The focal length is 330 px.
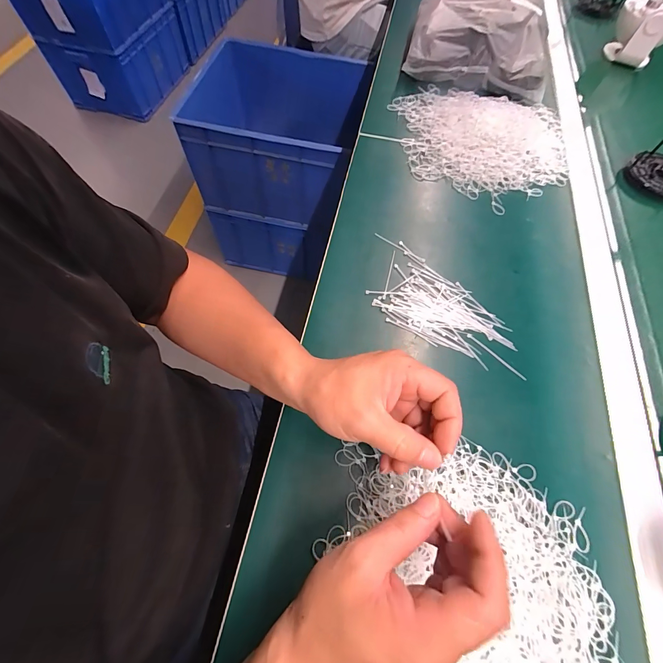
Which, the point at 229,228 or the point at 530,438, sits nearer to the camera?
the point at 530,438

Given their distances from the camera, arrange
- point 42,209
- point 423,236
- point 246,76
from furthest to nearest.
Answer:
point 246,76 → point 423,236 → point 42,209

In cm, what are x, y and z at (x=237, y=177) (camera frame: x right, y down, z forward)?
(-26.2, -42.8, 92.7)

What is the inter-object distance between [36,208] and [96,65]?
1.84 m

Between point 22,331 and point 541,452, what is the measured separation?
1.404 feet

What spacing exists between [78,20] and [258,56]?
2.963ft

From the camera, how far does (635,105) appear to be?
0.71 meters

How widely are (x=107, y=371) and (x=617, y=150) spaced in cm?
100.4

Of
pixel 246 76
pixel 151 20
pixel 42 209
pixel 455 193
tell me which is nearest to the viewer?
pixel 42 209

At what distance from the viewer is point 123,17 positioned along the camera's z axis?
1.38 metres

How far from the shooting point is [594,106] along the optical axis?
754 millimetres

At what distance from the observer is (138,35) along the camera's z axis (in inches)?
57.18

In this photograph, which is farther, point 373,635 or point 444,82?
point 444,82

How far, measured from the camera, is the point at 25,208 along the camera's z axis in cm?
18.9

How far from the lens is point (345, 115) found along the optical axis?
1.09 m

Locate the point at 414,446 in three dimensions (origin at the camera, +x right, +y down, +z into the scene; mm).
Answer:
(57, 79, 230)

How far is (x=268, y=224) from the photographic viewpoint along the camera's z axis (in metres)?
1.07

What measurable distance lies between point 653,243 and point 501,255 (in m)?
0.24

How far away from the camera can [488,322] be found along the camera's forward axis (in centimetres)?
40.4

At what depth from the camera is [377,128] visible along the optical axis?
0.57 metres

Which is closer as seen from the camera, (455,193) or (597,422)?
(597,422)

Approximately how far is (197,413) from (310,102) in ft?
3.70

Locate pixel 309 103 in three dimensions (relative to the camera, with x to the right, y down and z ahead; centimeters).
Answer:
(-7.3, -74.8, 110.1)
